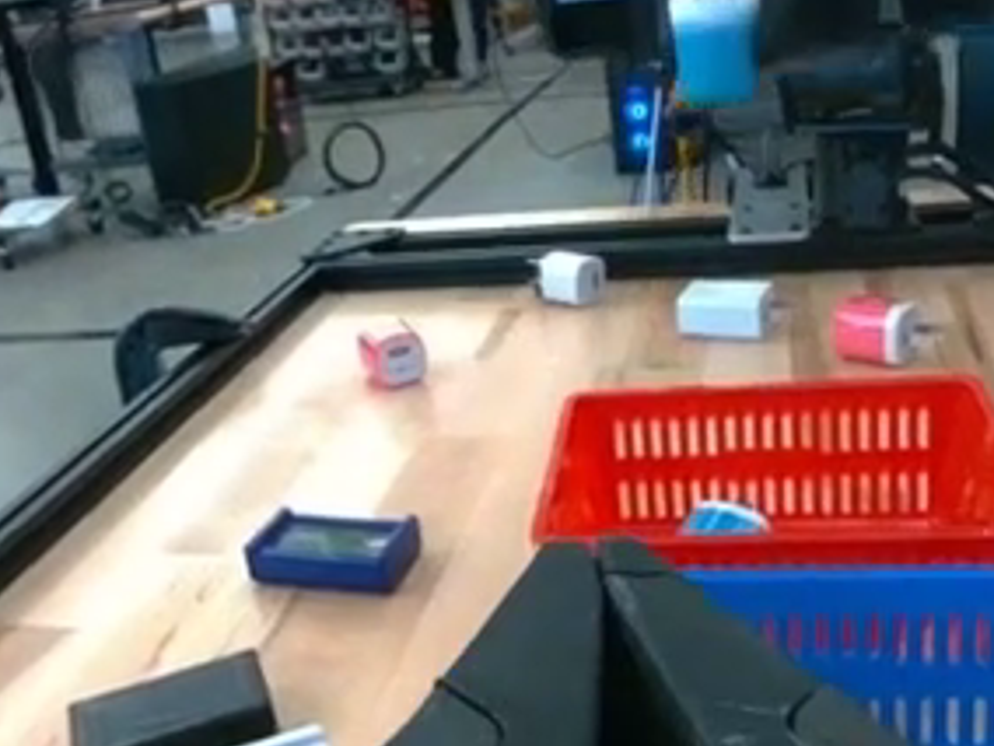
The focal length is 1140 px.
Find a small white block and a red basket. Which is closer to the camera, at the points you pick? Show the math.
Small white block: pixel (726, 306), depth ≈ 62.5 cm
Red basket: pixel (880, 467), depth ≈ 43.0 cm
Depths: 43.0 < 62.5
Closer: red basket
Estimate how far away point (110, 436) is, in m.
0.57
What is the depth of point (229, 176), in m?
4.24
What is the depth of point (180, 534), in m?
0.50
